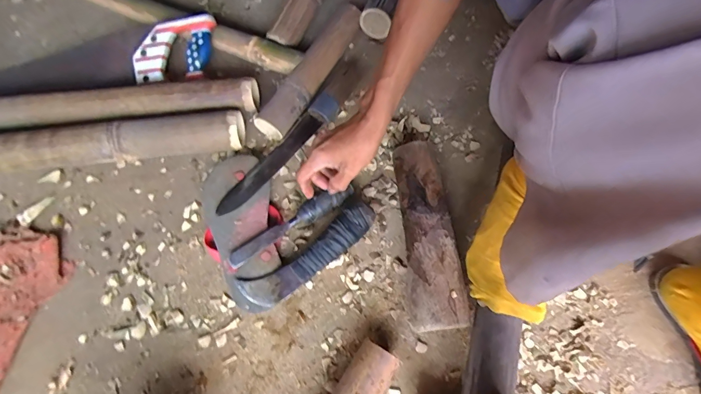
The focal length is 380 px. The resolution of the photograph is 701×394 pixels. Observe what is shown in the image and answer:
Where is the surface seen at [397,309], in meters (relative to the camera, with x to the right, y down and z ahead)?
(0.063, 0.152, 0.520)

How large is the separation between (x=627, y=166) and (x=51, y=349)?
0.645 metres

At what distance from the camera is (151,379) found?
1.599 ft

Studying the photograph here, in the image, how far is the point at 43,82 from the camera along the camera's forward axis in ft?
2.144

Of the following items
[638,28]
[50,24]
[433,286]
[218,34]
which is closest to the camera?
[638,28]

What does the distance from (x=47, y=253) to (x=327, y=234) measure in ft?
1.290

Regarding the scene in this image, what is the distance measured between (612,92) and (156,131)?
57.1 cm

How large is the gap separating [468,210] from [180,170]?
448mm

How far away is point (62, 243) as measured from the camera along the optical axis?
0.554m

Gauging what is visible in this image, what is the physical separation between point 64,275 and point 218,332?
0.775 ft

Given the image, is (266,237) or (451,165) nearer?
(266,237)

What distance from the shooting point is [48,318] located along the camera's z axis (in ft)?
1.686

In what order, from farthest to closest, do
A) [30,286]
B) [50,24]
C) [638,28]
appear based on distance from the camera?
[50,24], [30,286], [638,28]

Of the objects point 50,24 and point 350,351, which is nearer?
point 350,351

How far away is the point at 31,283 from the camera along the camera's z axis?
525 mm

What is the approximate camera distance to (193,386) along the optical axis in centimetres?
48.5

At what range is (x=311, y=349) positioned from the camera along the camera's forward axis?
503mm

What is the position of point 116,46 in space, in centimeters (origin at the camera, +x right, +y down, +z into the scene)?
(-40.1, -25.8, 65.7)

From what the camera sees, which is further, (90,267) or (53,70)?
(53,70)

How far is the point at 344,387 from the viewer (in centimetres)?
44.2

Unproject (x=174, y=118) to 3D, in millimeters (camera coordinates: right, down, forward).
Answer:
(-265, -118, 581)

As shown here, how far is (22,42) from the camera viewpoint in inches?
28.38

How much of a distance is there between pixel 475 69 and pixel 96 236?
664 millimetres
